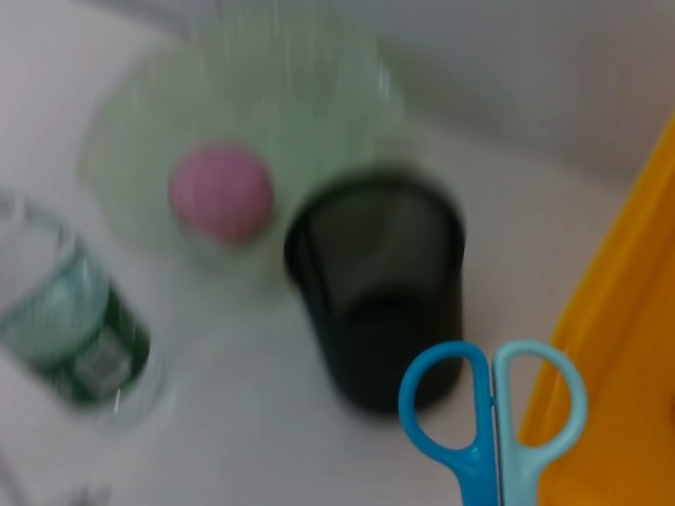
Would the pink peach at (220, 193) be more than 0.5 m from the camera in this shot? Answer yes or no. No.
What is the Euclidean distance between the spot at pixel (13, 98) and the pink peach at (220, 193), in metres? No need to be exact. Roughly 0.31 m.
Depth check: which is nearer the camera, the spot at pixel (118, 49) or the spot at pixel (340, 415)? The spot at pixel (340, 415).
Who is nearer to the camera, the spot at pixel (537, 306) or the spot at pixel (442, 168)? The spot at pixel (537, 306).
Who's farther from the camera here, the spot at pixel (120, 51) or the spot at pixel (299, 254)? The spot at pixel (120, 51).
